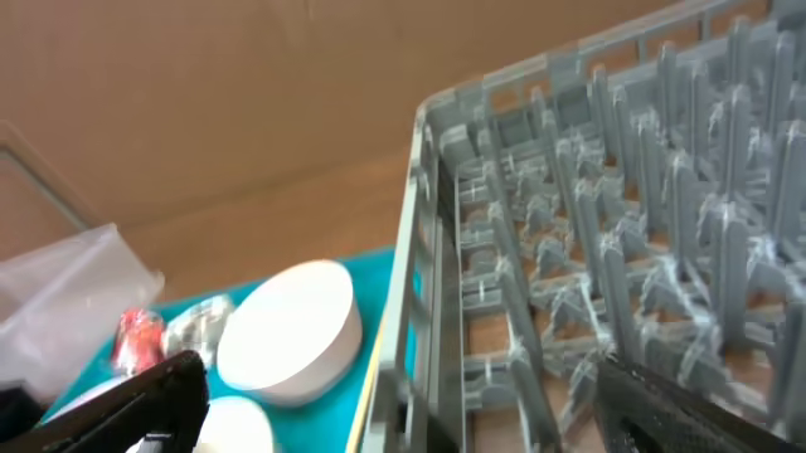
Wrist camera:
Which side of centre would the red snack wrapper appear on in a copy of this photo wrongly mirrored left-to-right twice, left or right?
left
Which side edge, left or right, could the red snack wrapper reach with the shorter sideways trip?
left
